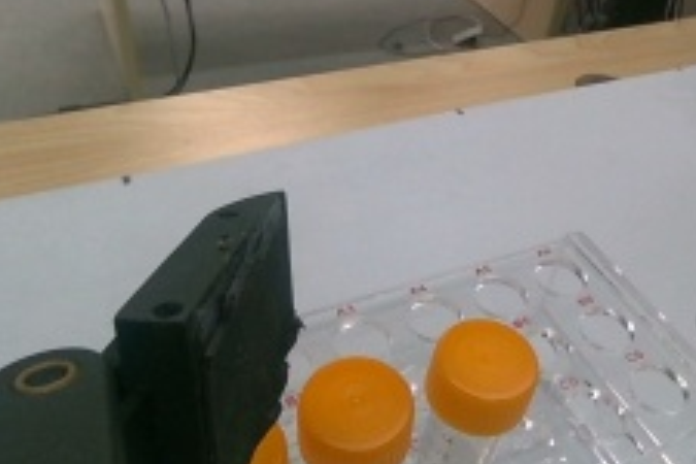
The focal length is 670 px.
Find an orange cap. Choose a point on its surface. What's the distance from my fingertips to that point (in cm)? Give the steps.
Where the fingertips would meet: pixel (488, 240), depth ≈ 11.2 cm
Orange cap: pixel (481, 375), depth ≈ 12.6 cm
Ahead = object depth − fingertip depth = 12.6 − 11.2 = 1.4 cm
Right of the fingertips ≈ 0.0 cm
Down from the fingertips ≈ 2.5 cm
Total distance = √(ahead² + right² + down²) = √(1.4² + 0.0² + 2.5²) = 2.9 cm
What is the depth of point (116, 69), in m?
1.690
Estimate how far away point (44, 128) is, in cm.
39.6
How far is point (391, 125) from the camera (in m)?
0.406
